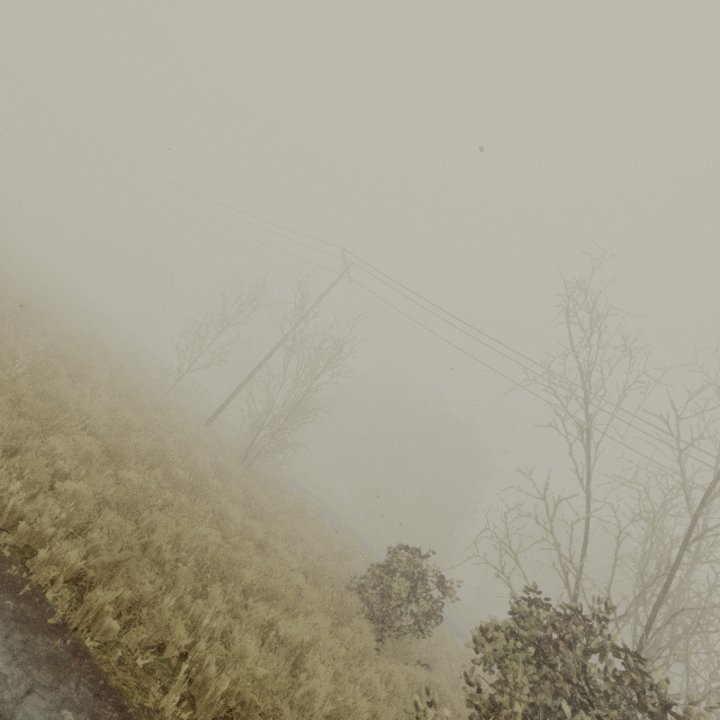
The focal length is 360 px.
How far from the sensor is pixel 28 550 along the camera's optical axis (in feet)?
13.6

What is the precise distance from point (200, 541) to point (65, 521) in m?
2.41

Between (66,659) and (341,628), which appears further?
(341,628)

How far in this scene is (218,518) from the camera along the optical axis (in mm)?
8641

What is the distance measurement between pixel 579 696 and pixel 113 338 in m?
26.3

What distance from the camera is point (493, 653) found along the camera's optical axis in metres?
5.68

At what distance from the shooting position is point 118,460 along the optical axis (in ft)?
24.5

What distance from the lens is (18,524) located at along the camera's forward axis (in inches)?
165

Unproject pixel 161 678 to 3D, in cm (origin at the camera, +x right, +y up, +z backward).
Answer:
(-215, -345, -389)

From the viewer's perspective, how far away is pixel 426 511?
33250 mm

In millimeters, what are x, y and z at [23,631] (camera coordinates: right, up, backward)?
(-3126, -2521, -3340)

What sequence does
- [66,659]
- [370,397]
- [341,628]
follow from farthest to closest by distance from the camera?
[370,397] → [341,628] → [66,659]

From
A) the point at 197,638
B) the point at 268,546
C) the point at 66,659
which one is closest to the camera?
the point at 66,659

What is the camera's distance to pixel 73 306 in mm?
21938

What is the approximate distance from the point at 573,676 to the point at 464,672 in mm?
1927

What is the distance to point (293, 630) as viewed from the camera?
220 inches

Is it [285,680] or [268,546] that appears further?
[268,546]

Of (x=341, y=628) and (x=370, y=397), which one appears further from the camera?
(x=370, y=397)

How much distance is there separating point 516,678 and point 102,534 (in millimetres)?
6323

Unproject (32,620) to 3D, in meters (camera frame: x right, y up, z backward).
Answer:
(-3.17, -2.52, -3.48)

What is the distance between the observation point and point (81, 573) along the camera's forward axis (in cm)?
431
